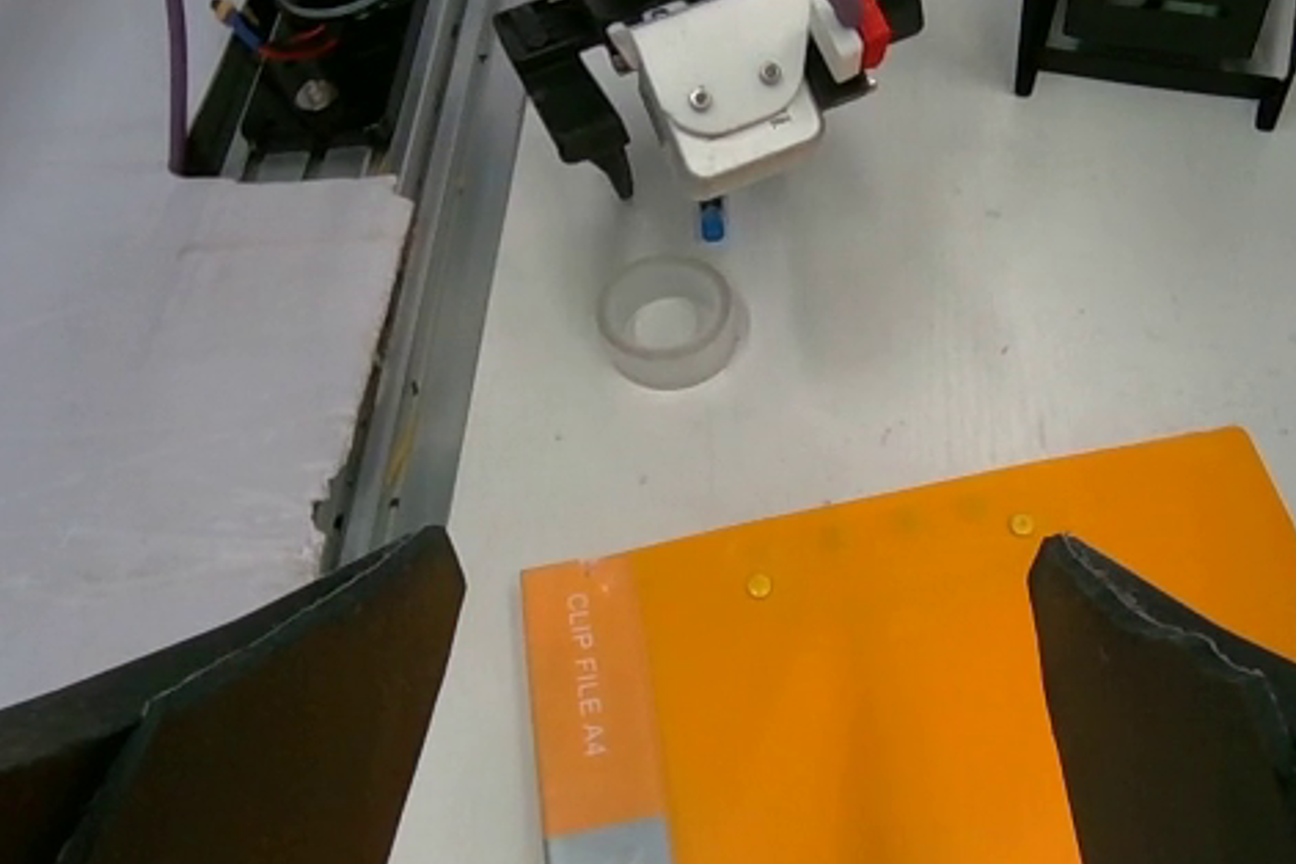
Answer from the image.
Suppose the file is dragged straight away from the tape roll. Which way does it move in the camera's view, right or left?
right

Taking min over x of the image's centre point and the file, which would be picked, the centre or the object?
the centre

